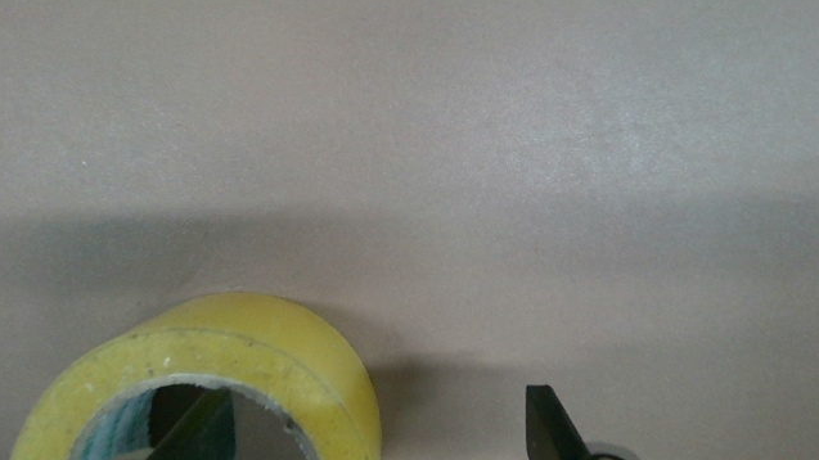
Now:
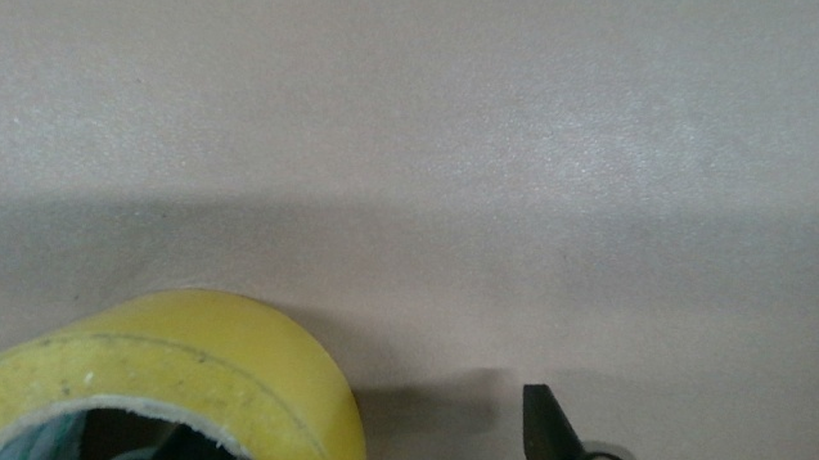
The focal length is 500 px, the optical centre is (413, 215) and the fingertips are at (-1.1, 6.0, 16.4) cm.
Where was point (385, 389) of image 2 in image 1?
[393, 366]
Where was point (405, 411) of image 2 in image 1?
[410, 383]
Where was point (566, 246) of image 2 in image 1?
[537, 241]
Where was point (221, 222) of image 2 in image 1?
[252, 236]
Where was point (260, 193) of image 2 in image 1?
[282, 211]
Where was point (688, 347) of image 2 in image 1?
[645, 320]
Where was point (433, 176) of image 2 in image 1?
[424, 189]
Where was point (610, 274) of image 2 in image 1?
[574, 262]
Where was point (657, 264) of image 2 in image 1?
[614, 251]
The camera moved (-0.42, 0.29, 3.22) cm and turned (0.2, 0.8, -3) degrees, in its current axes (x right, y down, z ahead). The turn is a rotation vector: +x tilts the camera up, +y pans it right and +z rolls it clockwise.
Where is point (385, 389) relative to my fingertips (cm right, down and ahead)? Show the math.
Same point in image 1: (393, 366)
Lens distortion: small
Without the rotation = (393, 366) rotated by (-0.2, -0.8, 3) degrees = (378, 367)
Disparity in y = 367 - 389 = -22 px
Pixels from centre = 367 - 215 = 152 px
Depth = (focal length * move down - pixels from centre * move ahead) / disparity = (500 * 0.29 - 152 * 3.22) / (-22) = (145 - 489.44) / (-22) = -344.44 / (-22) = 15.7 cm
Right of the camera = (x - centre x) * depth / focal length = (385 - 413) * 15.7 / 500 = -0.9 cm
Down from the camera = (y - centre y) * depth / focal length = (389 - 215) * 15.7 / 500 = 5.5 cm
From the fingertips = (right, down, depth) - fingertips = (-0.9, 5.5, 15.7) - (-1.1, 6.0, 16.4) = (0.2, -0.5, -0.7) cm
If I closed now, would that point be between the fingertips? yes
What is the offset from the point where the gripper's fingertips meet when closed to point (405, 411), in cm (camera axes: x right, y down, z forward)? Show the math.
Same point in image 1: (410, 383)
Lens distortion: small
Without the rotation = (410, 383) rotated by (-0.2, -0.8, 3) degrees = (394, 384)
Disparity in y = 384 - 411 = -27 px
Pixels from centre = 384 - 215 = 169 px
Depth = (focal length * move down - pixels from centre * move ahead) / disparity = (500 * 0.29 - 169 * 3.22) / (-27) = (145 - 544.18) / (-27) = -399.18 / (-27) = 14.8 cm
Right of the camera = (x - centre x) * depth / focal length = (405 - 413) * 14.8 / 500 = -0.2 cm
Down from the camera = (y - centre y) * depth / focal length = (411 - 215) * 14.8 / 500 = 5.8 cm
From the fingertips = (right, down, depth) - fingertips = (-0.2, 5.8, 14.8) - (-1.1, 6.0, 16.4) = (0.9, -0.2, -1.6) cm
If I closed now, would that point be between the fingertips? yes
